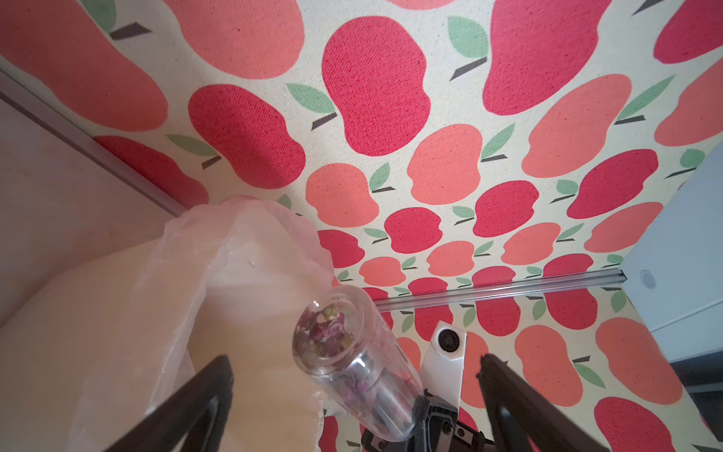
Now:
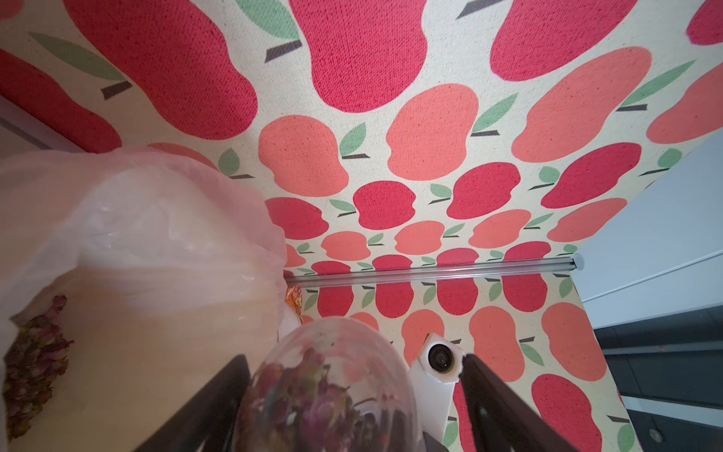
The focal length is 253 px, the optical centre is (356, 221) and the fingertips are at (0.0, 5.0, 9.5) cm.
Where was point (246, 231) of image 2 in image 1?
[307, 251]
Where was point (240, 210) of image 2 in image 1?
[303, 236]
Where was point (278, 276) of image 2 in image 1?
[329, 291]
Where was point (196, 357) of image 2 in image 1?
[270, 354]
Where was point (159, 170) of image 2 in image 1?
[257, 210]
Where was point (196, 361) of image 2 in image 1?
[271, 357]
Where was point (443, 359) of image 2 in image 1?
[451, 341]
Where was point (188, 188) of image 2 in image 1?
[271, 222]
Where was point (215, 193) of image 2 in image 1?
[288, 223]
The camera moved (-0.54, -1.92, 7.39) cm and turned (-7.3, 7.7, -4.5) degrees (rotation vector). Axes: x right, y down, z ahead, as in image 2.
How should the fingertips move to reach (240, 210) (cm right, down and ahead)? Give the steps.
In image 1: (303, 236)
Lens distortion: small
Without the rotation = (303, 236) rotated by (7.3, -7.7, 4.5) degrees = (266, 198)
Disparity in x = 266 - 240 = 26 px
Pixels from centre = 266 - 356 = -90 px
Depth = (focal length * move right - pixels from centre * move ahead) / disparity = (253 * (-0.54) - (-90) * 7.39) / 26 = (-136.62 - (-665.1)) / 26 = 528.48 / 26 = 20.3 cm
Right of the camera = (x - centre x) * depth / focal length = (240 - 356) * 20.3 / 253 = -9.3 cm
Down from the camera = (y - centre y) * depth / focal length = (210 - 221) * 20.3 / 253 = -0.9 cm
From the fingertips = (right, down, depth) - fingertips = (-9.3, -0.9, 20.3) - (0.0, 5.0, 9.5) = (-9.3, -5.9, 10.8) cm
Between the fingers? no
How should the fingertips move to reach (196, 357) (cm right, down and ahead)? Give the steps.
In image 1: (270, 354)
Lens distortion: small
Without the rotation = (270, 354) rotated by (7.3, -7.7, 4.5) degrees = (227, 313)
Disparity in y = 313 - 357 = -44 px
Pixels from centre = 313 - 221 = 92 px
Depth = (focal length * move down - pixels from centre * move ahead) / disparity = (253 * (-1.92) - 92 * 7.39) / (-44) = (-485.76 - 679.88) / (-44) = -1165.64 / (-44) = 26.5 cm
Right of the camera ≈ -16.8 cm
Down from the camera ≈ 13.3 cm
From the fingertips = (right, down, depth) - fingertips = (-16.8, 13.3, 26.5) - (0.0, 5.0, 9.5) = (-16.8, 8.3, 17.0) cm
Between the fingers? no
